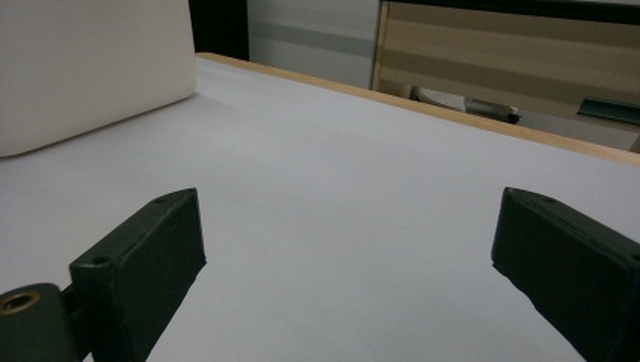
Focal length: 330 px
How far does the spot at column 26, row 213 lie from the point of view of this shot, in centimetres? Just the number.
23.8
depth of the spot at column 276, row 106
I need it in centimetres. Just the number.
42.5
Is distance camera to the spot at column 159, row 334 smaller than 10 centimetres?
yes
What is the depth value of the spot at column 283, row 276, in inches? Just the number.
7.8
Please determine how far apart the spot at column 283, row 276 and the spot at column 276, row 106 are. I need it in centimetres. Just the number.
27.6
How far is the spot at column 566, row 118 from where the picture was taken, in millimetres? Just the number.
1209
